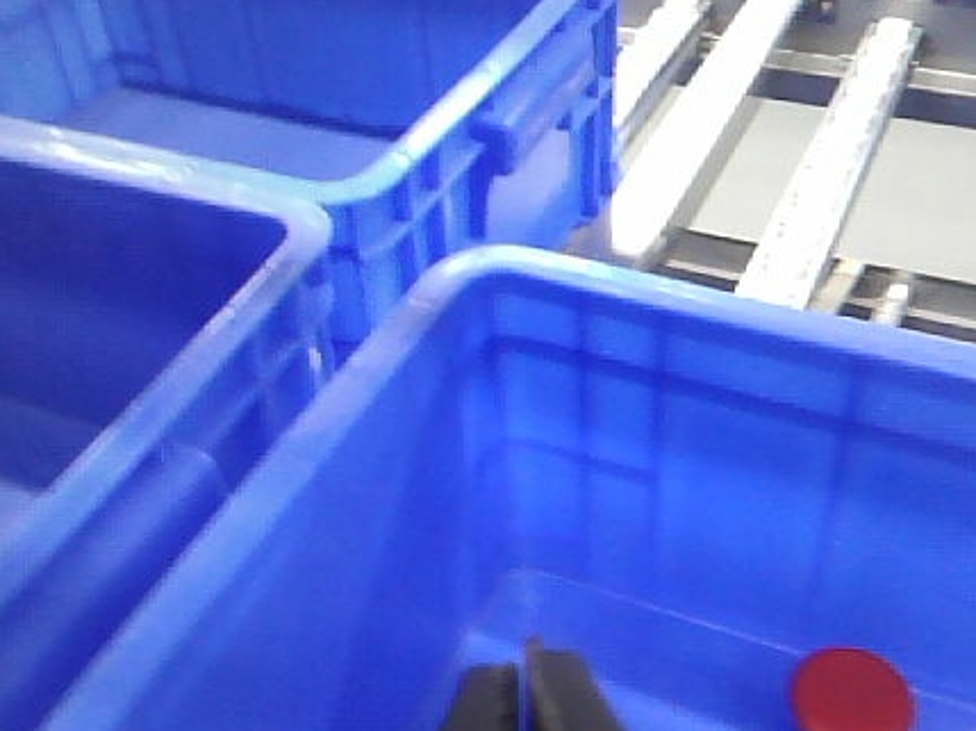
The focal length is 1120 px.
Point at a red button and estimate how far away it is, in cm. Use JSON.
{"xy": [854, 707], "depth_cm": 35.2}
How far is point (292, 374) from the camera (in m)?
0.409
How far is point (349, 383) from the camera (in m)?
0.348
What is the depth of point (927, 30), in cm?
93.3
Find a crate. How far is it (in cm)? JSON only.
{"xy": [44, 354], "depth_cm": 54.3}
